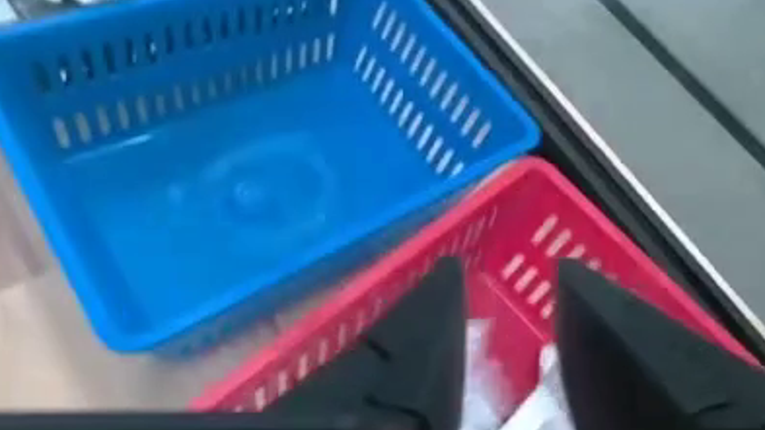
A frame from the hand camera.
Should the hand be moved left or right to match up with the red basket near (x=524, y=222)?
Right.
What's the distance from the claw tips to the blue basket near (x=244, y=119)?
Around 7.4in.
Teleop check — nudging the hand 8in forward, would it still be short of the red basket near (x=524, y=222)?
No.
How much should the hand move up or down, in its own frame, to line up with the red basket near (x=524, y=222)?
Down 1.7in.
